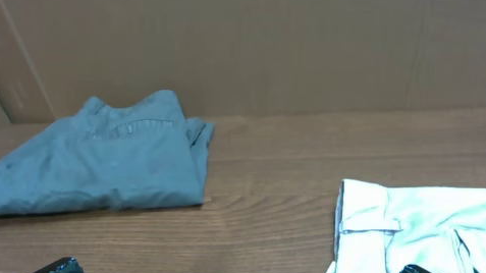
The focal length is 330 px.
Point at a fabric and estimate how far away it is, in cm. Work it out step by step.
Pixel: (114, 159)
Edges: (4, 157), (207, 146)
Span in pixels = √((207 - 4)² + (157 - 146)²) = 203 px
Actual span ≈ 27.7 cm
Distance = focal length · actual span / span in pixels = 330 · 27.7 / 203 = 45.0 cm
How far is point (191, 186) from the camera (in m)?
0.388
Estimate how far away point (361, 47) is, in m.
0.531
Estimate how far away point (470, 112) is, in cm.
55.8
